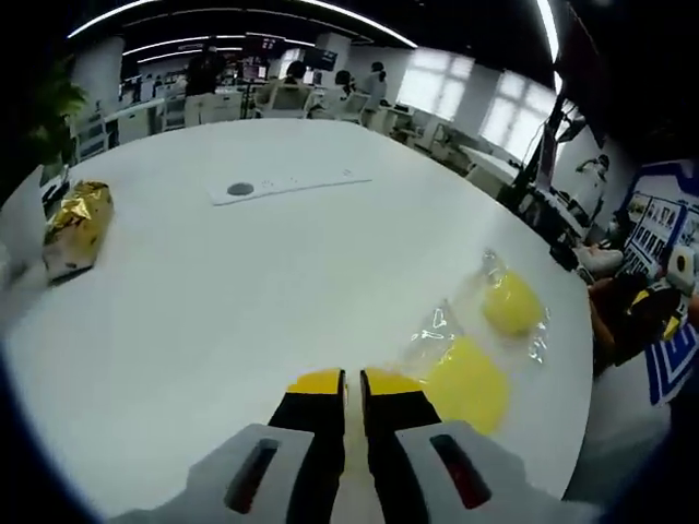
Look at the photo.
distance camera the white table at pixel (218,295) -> 18.0 cm.
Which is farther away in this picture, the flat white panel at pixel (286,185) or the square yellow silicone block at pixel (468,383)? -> I'd go with the flat white panel.
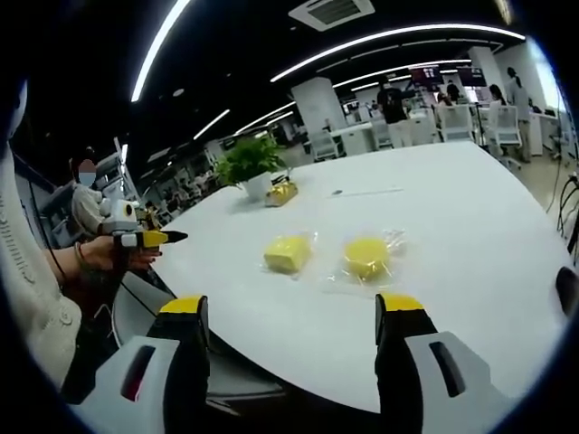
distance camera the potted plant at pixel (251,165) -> 90.6 cm.
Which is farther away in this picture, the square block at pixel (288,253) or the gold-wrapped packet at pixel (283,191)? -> I'd go with the gold-wrapped packet.
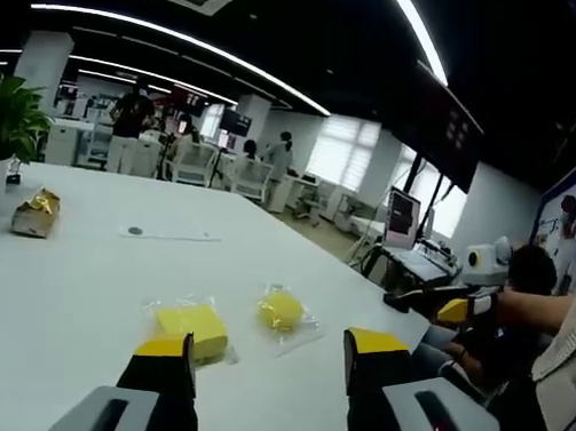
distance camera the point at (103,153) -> 230.1 cm.
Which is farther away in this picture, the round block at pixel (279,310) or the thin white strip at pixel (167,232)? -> I'd go with the thin white strip.
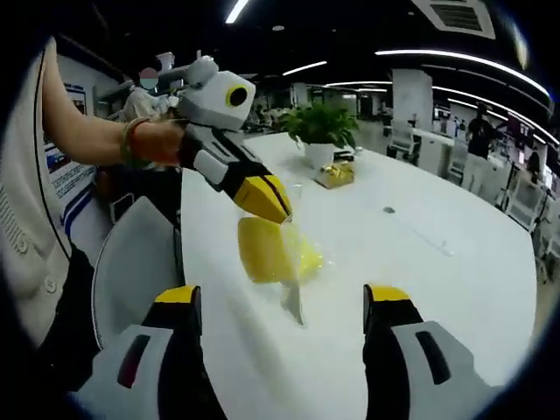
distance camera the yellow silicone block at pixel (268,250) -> 16.6 cm.
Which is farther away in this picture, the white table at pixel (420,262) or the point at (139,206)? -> I'd go with the point at (139,206).
